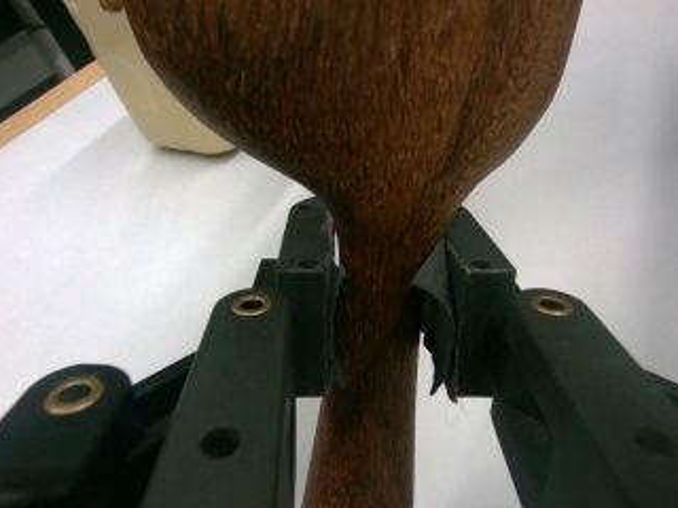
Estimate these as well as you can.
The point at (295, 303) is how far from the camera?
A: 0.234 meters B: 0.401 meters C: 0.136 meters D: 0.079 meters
D: 0.079 meters
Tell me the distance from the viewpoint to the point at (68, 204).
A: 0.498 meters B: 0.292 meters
B: 0.292 meters
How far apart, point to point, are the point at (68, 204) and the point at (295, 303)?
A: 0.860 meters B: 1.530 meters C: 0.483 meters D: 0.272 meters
D: 0.272 meters
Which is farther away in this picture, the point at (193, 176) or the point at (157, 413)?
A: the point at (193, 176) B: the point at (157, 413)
A: the point at (193, 176)
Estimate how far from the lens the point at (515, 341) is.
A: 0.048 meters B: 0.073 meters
B: 0.073 meters
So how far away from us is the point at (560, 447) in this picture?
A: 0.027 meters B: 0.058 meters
B: 0.058 meters
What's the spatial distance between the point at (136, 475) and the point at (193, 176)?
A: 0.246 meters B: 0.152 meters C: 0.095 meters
A: 0.246 meters
